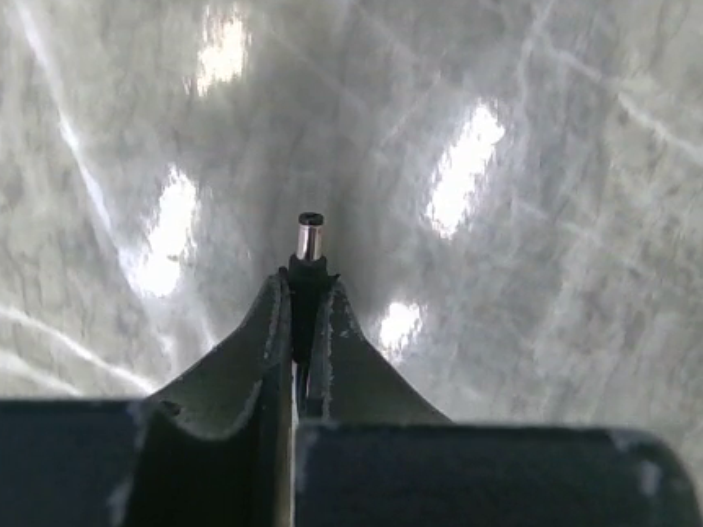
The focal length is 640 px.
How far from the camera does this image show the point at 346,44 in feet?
0.433

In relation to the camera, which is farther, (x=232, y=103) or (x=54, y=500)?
(x=232, y=103)

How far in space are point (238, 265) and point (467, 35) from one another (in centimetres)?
7.3

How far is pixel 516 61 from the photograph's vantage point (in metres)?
0.135

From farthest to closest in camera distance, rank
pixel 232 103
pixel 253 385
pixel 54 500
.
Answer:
pixel 232 103 > pixel 253 385 > pixel 54 500

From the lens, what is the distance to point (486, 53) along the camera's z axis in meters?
0.134

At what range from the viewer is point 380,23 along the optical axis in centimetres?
13.0

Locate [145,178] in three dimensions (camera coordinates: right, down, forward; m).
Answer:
(-0.046, -0.019, 0.142)

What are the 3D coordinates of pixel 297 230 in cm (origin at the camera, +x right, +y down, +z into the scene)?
(-1.2, -0.8, 14.8)

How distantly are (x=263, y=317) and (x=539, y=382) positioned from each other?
3.30 inches

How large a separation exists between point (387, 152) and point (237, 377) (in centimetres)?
7.1

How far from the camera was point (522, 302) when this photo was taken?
15.7cm

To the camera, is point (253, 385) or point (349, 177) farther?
point (349, 177)

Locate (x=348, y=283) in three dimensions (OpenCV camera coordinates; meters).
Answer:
(-0.001, 0.004, 0.154)

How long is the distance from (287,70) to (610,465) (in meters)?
0.117

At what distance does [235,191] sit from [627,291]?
97mm

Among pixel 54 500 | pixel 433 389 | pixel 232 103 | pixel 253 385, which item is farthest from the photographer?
pixel 433 389

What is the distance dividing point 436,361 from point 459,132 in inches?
2.28

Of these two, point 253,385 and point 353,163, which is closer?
point 253,385

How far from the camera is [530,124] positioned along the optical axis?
14.0cm

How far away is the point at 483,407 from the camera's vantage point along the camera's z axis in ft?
0.555

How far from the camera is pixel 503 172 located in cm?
14.4

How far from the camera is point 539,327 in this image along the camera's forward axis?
0.160 meters
